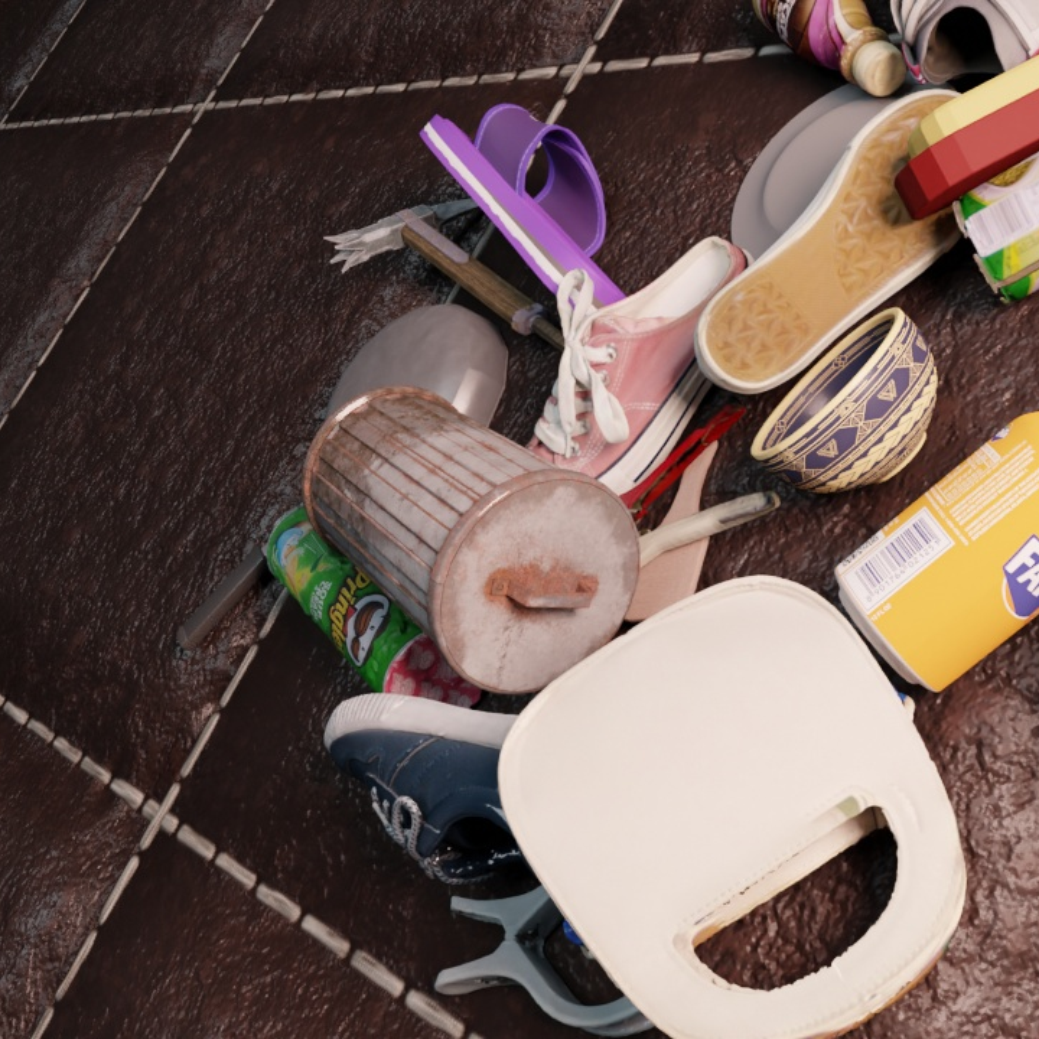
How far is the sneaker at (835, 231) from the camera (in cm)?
80.4
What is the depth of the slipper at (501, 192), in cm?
98.6
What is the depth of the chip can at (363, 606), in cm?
90.6
